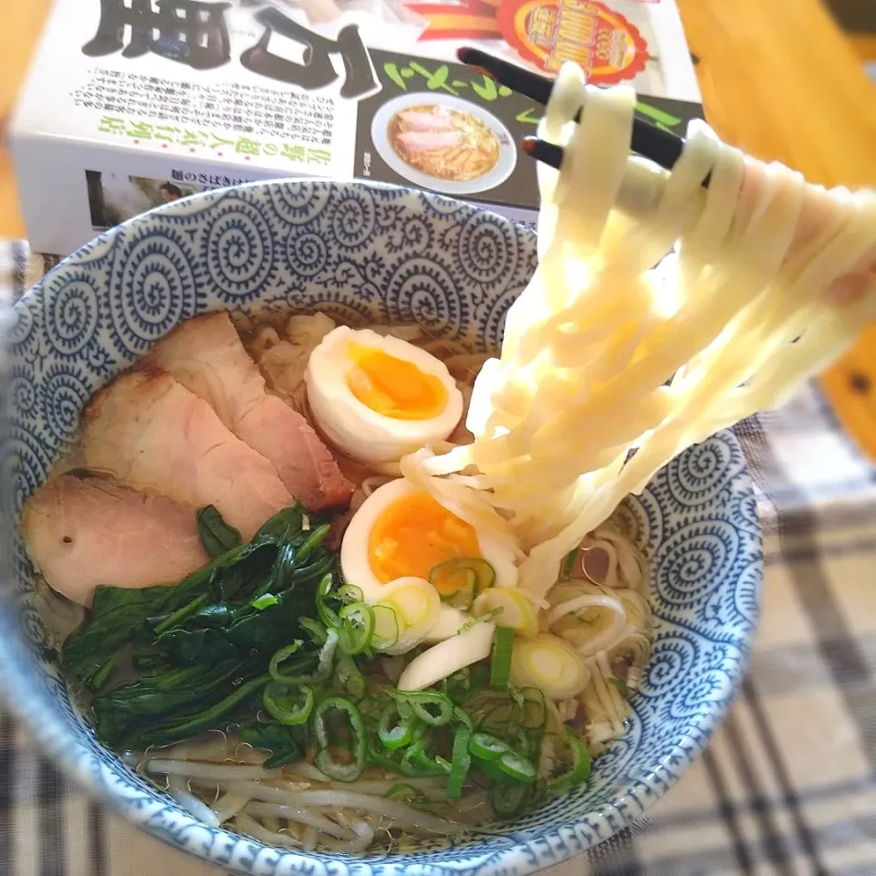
<question>How wide should I open the fingers to get around the soft-boiled egg half near (413, 558)? Measure in cm. No need to be exact. Number only.</question>
<answer>5</answer>
<question>How far is the soft-boiled egg half near (413, 558) from me, looking through this camera? Measure in cm. No need to be exact. Number only.</question>
<answer>41</answer>
